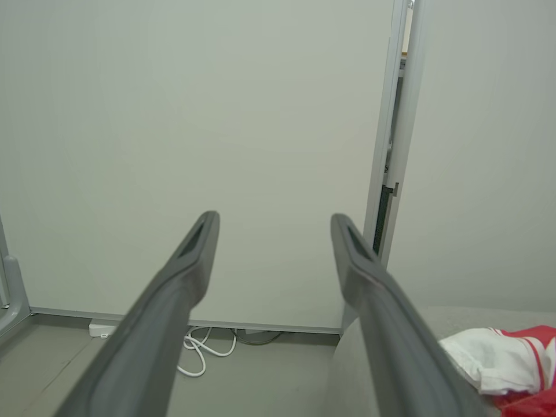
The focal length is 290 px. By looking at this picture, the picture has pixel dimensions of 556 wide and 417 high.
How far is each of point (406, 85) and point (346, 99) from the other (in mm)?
132

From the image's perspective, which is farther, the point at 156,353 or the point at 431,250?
the point at 431,250

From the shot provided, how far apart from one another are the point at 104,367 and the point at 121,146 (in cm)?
72.2

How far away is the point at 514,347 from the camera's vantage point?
285mm

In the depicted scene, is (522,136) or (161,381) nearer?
(161,381)

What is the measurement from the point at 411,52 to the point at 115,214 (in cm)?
78.7

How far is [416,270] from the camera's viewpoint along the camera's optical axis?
2.425ft

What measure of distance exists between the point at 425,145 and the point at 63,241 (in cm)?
94.4

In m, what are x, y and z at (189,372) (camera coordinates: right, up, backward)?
(-0.232, -0.427, -0.732)

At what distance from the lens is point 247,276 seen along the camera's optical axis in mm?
761

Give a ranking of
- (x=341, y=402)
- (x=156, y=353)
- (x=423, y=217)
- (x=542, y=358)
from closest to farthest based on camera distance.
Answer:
(x=156, y=353) < (x=542, y=358) < (x=341, y=402) < (x=423, y=217)

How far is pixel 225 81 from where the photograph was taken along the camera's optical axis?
0.616m

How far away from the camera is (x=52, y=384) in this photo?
2.176ft

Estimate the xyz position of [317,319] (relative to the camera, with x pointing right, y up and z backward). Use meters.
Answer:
(0.110, -0.313, -0.797)

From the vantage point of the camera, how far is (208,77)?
2.019ft

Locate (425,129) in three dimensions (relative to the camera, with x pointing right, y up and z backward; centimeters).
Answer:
(32.8, 17.6, -62.8)

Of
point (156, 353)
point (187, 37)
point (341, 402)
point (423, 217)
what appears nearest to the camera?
point (156, 353)

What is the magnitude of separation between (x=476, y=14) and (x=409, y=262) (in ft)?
1.852

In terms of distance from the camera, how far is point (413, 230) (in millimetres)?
704

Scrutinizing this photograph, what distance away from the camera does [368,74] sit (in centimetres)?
60.1

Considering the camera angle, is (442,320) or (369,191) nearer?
(442,320)

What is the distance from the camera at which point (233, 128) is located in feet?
2.122

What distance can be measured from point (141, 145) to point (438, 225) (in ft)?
2.437
